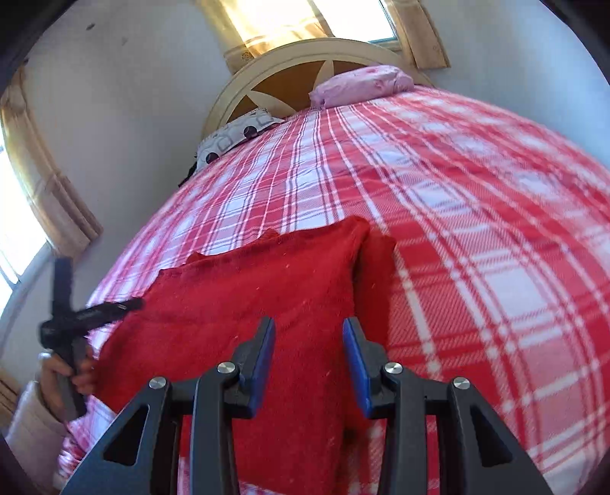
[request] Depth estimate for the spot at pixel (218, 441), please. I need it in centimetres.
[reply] approx. 4.5 centimeters
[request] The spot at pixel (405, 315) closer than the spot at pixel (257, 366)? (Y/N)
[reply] N
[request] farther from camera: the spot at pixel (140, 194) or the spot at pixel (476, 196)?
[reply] the spot at pixel (140, 194)
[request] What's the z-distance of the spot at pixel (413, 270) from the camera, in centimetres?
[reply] approx. 18.8 centimeters
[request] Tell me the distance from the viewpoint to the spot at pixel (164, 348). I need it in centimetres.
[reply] approx. 21.9 centimeters
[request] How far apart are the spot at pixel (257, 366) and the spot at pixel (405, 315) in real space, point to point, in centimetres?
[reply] approx. 12.1 centimeters
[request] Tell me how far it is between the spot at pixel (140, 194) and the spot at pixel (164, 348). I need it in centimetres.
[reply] approx. 187.6 centimeters
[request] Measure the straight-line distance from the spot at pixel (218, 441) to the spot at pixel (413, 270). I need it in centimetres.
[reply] approx. 18.7 centimeters
